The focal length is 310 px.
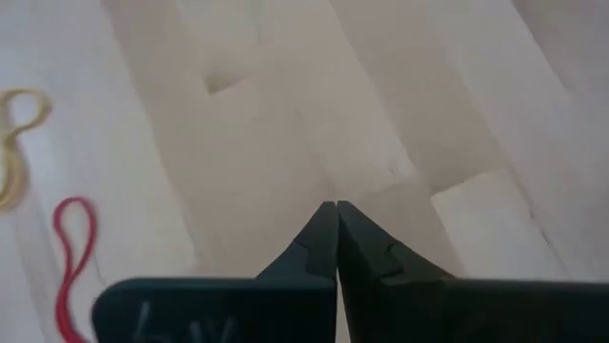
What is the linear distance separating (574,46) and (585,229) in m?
0.102

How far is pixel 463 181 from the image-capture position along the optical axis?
17.4cm

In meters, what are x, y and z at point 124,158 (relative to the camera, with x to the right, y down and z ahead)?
(-0.118, -0.009, 0.203)

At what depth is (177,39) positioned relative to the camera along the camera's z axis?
0.207 metres

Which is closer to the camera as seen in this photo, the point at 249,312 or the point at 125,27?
the point at 249,312

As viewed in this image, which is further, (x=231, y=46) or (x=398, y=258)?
(x=231, y=46)

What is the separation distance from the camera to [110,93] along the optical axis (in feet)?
0.688

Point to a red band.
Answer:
(70,249)

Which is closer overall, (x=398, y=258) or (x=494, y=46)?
(x=398, y=258)

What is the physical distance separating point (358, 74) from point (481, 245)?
0.394 ft

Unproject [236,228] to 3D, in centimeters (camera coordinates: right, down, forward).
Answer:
(-4.0, 3.4, 18.8)

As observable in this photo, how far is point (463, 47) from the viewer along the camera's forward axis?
181 mm

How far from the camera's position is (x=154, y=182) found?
0.199 meters

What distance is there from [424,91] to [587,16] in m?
0.098

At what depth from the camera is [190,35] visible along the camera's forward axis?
20.6 centimetres

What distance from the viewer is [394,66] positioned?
0.186 metres

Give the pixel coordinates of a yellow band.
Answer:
[11, 179]

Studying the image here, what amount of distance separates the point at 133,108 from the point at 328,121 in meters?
0.131

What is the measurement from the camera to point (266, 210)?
187 millimetres
